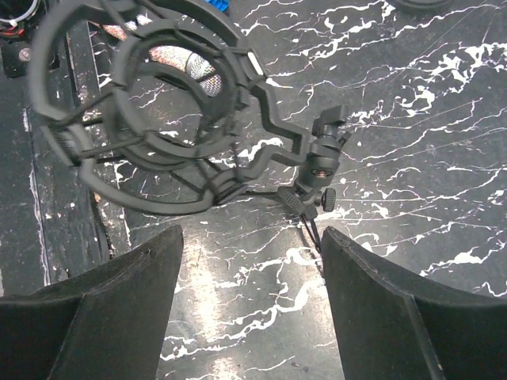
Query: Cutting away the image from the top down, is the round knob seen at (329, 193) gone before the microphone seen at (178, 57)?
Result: no
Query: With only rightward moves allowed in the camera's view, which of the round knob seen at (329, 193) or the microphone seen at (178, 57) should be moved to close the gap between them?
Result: the microphone
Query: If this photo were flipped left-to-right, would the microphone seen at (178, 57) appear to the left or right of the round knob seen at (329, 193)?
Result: right
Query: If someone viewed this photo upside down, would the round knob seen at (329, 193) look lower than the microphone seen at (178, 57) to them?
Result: no
